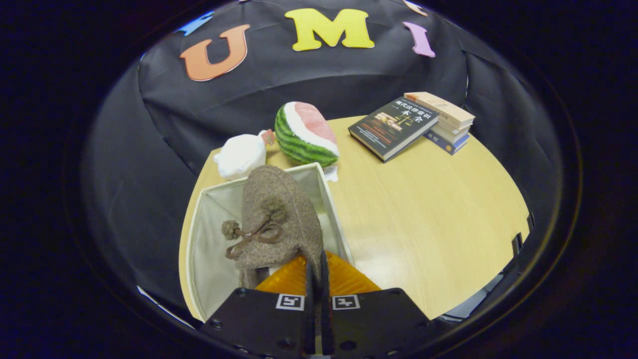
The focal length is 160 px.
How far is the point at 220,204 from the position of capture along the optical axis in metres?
0.24

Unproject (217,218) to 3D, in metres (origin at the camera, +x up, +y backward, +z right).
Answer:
(-0.070, -0.221, -0.179)

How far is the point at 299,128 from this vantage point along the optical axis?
34.5 centimetres

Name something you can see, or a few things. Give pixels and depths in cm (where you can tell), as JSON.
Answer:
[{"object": "watermelon-slice plush", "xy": [305, 133], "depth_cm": 34.3}, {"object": "open beige storage box", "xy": [209, 234], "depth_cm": 18.8}, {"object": "dark book", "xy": [394, 127], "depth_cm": 41.6}, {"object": "white plush", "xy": [240, 155], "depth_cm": 35.5}, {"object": "brown felt shoe", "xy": [279, 219]}]

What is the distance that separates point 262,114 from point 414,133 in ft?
1.96

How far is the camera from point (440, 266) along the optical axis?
0.21 metres

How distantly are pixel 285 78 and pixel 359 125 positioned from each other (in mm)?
379

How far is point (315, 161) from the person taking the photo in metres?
0.36

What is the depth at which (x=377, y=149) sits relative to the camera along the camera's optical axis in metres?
0.41

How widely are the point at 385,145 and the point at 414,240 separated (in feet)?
0.93

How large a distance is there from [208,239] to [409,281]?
13.88 inches

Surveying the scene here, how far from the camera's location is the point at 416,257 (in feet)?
0.78

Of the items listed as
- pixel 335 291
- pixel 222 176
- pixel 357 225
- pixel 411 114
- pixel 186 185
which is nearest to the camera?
pixel 335 291

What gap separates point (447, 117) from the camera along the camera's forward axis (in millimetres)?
363

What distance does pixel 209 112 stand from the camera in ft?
1.70

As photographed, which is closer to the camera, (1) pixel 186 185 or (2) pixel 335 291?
(2) pixel 335 291

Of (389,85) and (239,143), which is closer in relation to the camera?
(239,143)

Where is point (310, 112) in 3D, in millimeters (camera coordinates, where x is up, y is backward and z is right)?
(211, -391, -34)
